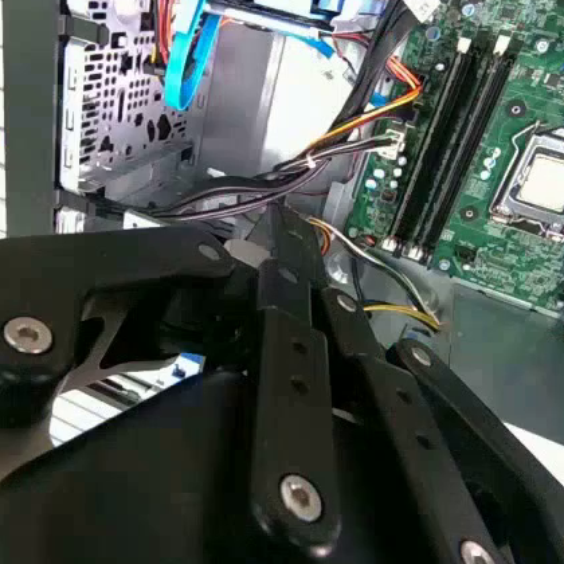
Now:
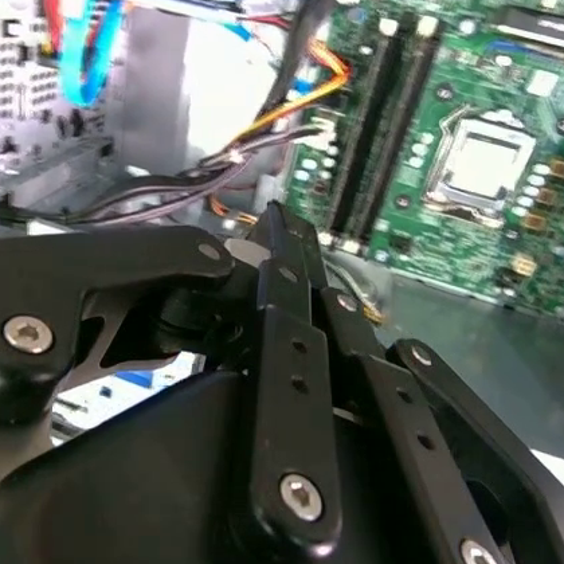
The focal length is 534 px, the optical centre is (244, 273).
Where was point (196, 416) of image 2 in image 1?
on the gripper
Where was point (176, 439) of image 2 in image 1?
on the gripper
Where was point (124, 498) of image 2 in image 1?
on the gripper
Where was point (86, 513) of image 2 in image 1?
on the gripper
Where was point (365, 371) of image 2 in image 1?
on the gripper
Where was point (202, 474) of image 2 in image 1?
on the gripper
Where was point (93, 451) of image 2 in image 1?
on the gripper
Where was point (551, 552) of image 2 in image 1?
on the gripper
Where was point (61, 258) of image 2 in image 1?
on the gripper
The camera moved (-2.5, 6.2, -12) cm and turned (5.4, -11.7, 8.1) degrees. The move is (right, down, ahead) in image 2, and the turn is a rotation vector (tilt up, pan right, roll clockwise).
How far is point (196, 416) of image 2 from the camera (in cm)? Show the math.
In image 1: it moves with the camera, so can't triangulate
Depth by eye ≈ 8.1 cm
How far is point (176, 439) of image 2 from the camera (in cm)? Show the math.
In image 1: it moves with the camera, so can't triangulate
Depth by eye ≈ 7.6 cm
